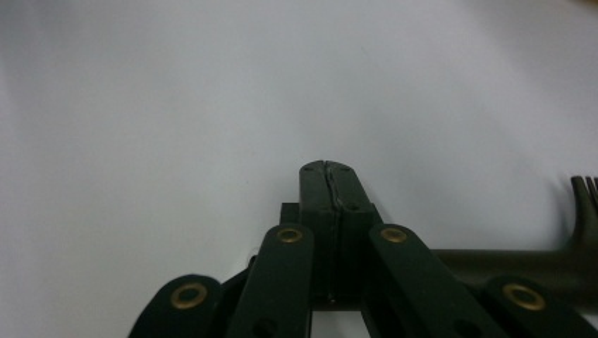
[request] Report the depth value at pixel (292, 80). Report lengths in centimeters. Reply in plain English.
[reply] The estimated depth of pixel (292, 80) from the camera is 13.3 cm.
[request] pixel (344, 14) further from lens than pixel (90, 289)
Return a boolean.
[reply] true
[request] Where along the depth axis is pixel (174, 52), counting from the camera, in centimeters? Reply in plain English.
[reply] The range from the camera to pixel (174, 52) is 14.1 cm.
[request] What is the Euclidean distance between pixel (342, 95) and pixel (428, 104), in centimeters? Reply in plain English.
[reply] The distance separating pixel (342, 95) and pixel (428, 104) is roughly 3.6 cm.
